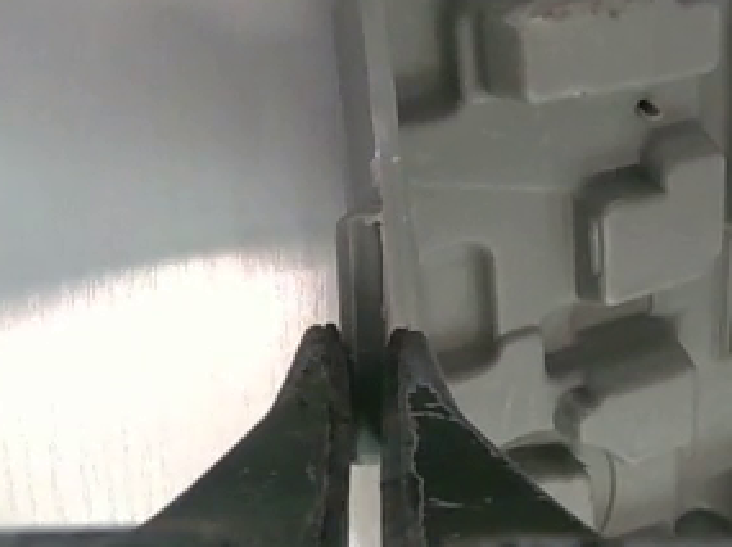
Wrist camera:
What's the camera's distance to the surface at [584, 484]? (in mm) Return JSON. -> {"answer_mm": 202}
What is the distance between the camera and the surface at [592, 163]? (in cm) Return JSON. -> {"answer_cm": 18}
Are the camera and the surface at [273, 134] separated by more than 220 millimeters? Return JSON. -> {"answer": false}
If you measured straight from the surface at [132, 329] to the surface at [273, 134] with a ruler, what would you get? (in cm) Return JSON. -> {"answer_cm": 4}
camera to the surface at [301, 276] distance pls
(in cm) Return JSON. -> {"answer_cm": 18}
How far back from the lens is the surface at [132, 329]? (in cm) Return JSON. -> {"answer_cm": 17}
